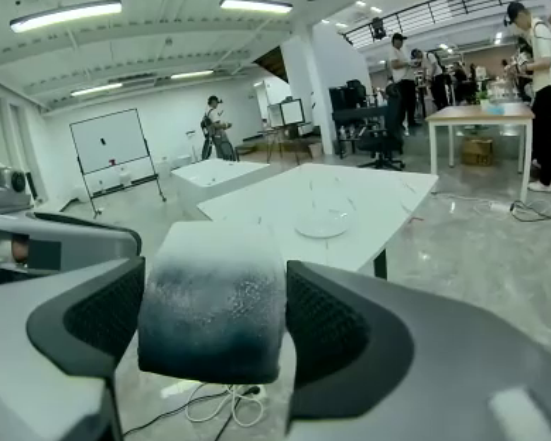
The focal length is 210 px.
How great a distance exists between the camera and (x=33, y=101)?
88.15 inches

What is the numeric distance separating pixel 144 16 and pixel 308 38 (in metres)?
3.12

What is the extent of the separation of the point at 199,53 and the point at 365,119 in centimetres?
388.5

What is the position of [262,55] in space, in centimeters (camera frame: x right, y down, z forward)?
(-14.4, -405.5, 433.5)

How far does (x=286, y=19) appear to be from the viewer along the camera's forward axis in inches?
122.39

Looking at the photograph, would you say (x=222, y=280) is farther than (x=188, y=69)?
No

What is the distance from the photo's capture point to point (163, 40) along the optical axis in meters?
2.56

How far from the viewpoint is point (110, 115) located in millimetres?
2564

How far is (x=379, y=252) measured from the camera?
50.5 centimetres

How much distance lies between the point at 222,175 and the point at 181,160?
334.9 cm

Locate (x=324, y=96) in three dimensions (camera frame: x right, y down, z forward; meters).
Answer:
(1.102, -2.419, 3.913)

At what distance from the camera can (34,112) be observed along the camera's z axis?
2.41m

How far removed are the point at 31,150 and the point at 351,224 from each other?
5.59 meters

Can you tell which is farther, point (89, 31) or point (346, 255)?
point (89, 31)

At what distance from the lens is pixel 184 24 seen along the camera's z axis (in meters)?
2.20

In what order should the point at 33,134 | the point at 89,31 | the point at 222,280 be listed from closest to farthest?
the point at 222,280, the point at 89,31, the point at 33,134

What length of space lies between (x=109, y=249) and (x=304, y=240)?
0.49 metres

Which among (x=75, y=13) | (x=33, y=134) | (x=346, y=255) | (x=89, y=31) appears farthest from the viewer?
(x=33, y=134)

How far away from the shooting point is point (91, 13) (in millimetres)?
883

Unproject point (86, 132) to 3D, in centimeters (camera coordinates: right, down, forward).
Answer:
(-307.7, -130.5, 241.6)

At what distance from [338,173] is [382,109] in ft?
8.63

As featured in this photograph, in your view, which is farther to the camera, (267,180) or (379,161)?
(379,161)

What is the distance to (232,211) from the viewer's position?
0.80 meters
